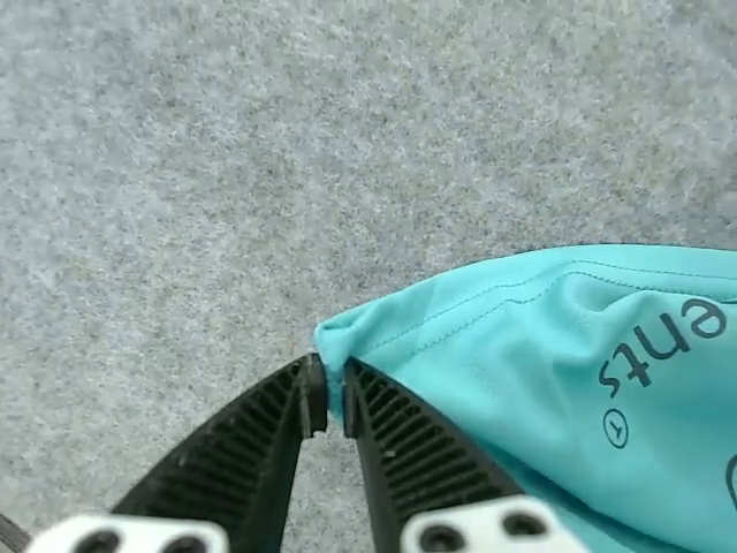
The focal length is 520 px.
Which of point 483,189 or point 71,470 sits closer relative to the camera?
point 483,189

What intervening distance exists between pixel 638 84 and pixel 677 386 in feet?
0.319

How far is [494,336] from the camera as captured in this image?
6.00 inches

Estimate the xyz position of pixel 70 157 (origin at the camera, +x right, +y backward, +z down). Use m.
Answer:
(-0.106, -0.196, -0.042)

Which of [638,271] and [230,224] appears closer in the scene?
[638,271]

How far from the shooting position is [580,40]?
6.84 inches

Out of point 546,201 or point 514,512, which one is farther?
point 546,201

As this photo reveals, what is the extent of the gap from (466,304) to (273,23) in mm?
118

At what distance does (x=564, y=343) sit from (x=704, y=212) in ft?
0.242

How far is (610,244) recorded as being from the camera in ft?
0.534

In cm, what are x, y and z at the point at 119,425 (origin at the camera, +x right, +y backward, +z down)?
(-9.1, -20.3, 6.0)

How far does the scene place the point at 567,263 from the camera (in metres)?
0.159

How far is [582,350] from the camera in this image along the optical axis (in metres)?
0.147

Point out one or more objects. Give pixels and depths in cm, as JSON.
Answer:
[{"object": "teal shirt", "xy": [541, 347], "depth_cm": 14.9}]

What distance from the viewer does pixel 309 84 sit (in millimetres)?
185

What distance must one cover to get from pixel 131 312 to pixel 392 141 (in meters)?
0.116

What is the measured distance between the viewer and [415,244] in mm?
185

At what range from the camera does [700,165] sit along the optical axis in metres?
0.173
